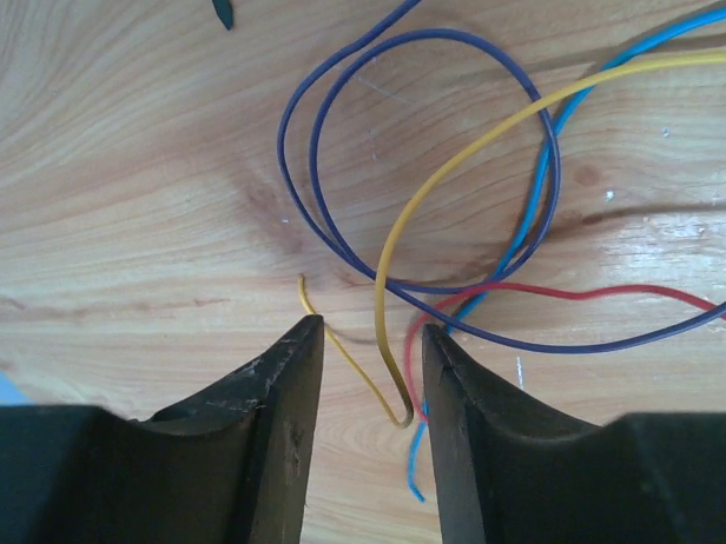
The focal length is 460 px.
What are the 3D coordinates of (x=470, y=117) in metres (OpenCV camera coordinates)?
(0.025, -0.036, 0.106)

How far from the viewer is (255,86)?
12.3cm

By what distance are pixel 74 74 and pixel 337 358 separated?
5.12 inches

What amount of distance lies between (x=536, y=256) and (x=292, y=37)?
8.2 centimetres

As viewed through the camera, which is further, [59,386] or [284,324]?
[59,386]

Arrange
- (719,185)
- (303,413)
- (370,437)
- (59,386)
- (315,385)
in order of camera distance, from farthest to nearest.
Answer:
(59,386) > (370,437) > (315,385) > (303,413) > (719,185)

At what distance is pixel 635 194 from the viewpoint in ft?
0.332

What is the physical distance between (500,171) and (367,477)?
0.174 meters

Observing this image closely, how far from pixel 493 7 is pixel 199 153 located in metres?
0.095

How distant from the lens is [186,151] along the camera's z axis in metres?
0.146

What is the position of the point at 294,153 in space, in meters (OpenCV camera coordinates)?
(-0.019, -0.034, 0.131)

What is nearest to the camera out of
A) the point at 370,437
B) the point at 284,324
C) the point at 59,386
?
the point at 284,324

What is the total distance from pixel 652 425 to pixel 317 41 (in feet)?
0.347

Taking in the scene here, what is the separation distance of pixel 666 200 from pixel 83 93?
6.71 inches

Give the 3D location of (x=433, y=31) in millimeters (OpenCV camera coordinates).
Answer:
(15, -52, 98)

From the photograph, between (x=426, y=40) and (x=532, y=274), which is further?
(x=532, y=274)

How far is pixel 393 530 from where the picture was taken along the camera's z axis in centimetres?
25.1

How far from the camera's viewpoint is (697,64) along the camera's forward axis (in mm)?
84

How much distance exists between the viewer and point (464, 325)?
5.60 inches

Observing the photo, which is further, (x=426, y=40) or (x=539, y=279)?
(x=539, y=279)

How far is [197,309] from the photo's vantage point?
197 mm

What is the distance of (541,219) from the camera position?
0.113 m

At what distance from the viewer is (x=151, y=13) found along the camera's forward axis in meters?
0.122
